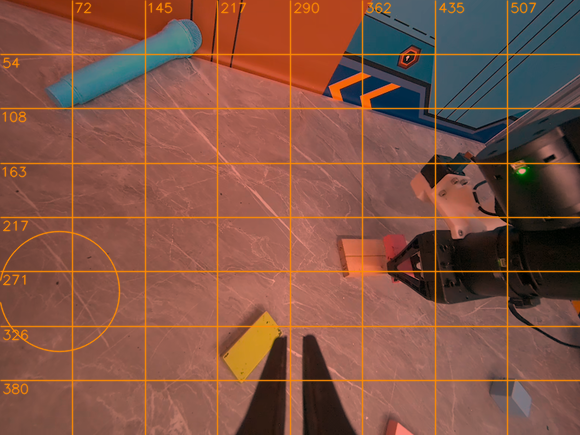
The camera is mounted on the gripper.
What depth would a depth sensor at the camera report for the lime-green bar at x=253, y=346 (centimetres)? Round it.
26 cm
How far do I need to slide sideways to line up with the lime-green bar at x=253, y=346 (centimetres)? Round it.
left by 4 cm
